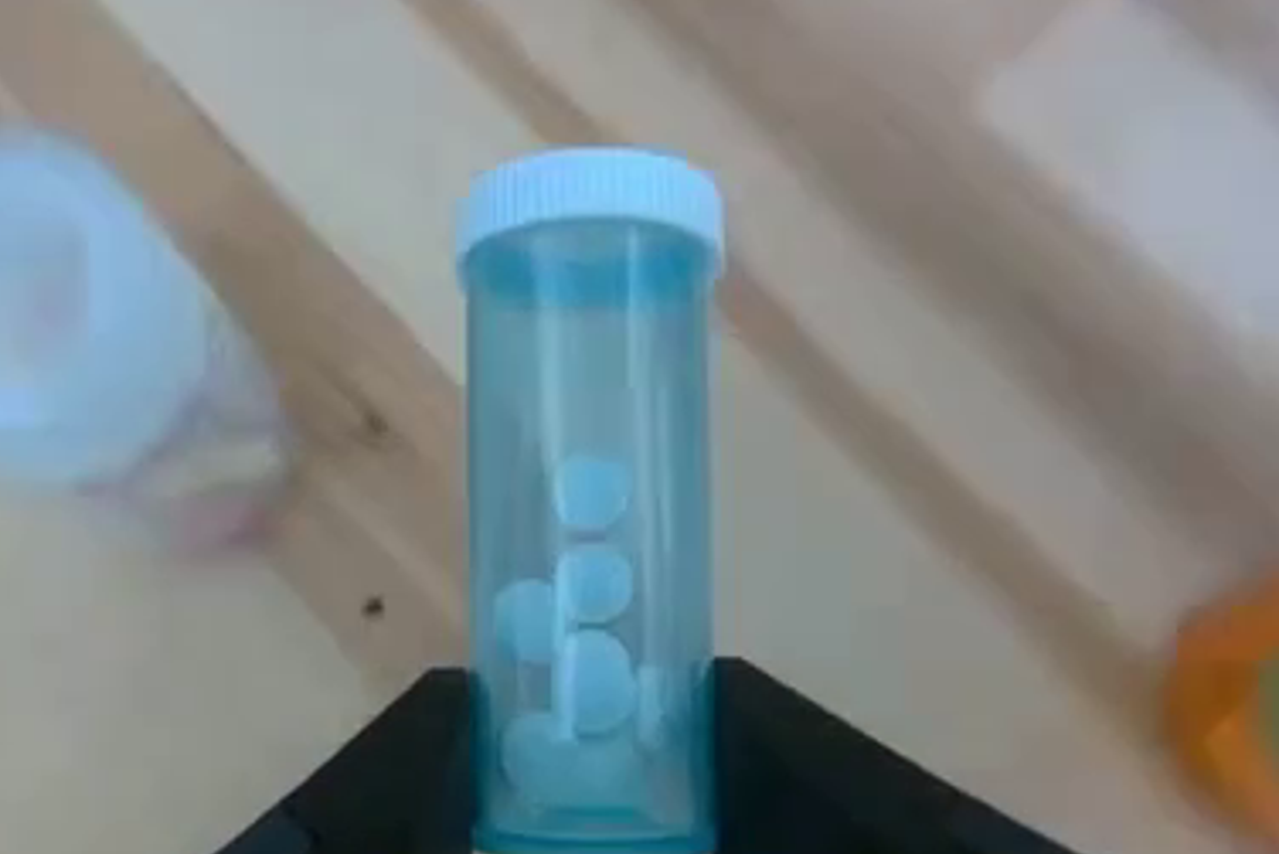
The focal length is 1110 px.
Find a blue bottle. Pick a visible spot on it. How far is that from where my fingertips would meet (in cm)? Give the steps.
Where the fingertips would meet: pixel (581, 715), depth ≈ 11.0 cm
Blue bottle: pixel (586, 233), depth ≈ 10.0 cm
Forward = object depth − fingertip depth = 10.0 − 11.0 = -1.0 cm
Right of the fingertips ≈ 0.0 cm
Down from the fingertips ≈ -4.5 cm
Total distance = √(forward² + right² + down²) = √((-1.0)² + 0.0² + (-4.5)²) = 4.6 cm
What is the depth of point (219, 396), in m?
0.128
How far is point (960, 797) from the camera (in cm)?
7.4
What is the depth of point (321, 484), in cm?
16.1
